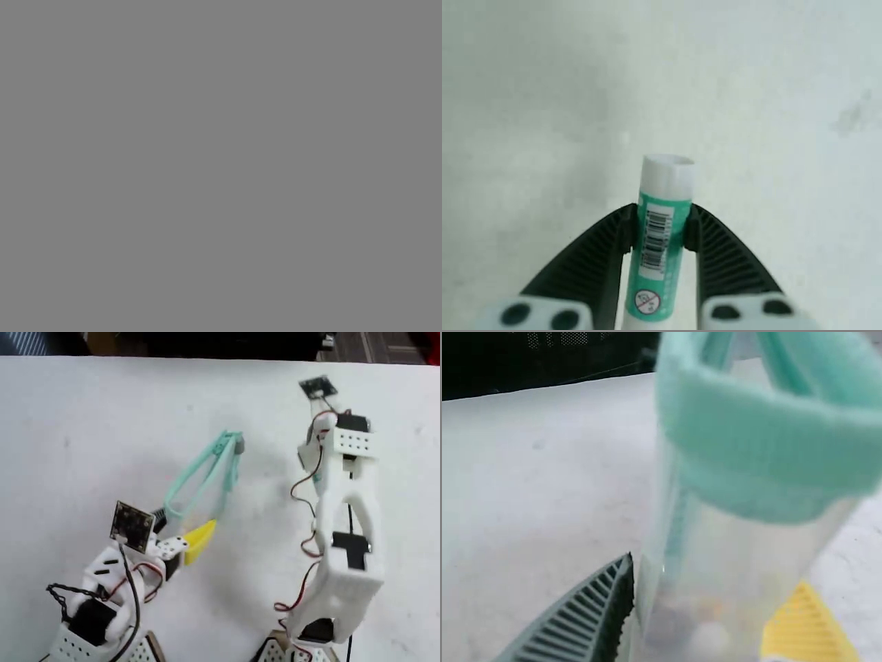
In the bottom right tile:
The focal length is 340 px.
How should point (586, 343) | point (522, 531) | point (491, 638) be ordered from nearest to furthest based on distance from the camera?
point (491, 638)
point (522, 531)
point (586, 343)

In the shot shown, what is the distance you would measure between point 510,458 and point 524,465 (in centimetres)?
2.0

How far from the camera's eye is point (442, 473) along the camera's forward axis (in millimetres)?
328

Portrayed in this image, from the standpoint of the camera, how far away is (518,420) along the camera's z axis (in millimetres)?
395

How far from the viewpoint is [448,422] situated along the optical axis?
38.1 centimetres

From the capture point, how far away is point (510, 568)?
263 millimetres

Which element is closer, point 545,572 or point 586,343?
point 545,572

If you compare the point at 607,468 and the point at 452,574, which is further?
the point at 607,468

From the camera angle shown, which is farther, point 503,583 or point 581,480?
point 581,480

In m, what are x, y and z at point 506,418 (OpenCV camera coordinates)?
(-0.180, -0.092, 0.395)

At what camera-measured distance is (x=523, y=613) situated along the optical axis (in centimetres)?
23.9

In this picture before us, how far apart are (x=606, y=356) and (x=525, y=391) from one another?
0.597 feet

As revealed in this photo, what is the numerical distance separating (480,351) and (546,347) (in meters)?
0.09

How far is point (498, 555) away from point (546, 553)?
0.121 feet

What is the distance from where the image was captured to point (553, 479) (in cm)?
33.3

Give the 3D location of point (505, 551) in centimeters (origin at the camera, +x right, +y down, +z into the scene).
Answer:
(-12.6, 4.4, 27.3)

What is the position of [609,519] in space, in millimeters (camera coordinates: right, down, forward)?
(-47, 20, 304)

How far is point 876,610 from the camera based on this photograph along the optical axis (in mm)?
261

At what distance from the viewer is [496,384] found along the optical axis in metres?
0.54

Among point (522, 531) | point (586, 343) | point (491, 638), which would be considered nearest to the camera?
point (491, 638)

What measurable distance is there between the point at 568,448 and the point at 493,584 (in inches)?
6.53

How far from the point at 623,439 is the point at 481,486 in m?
0.15

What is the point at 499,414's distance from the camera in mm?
398
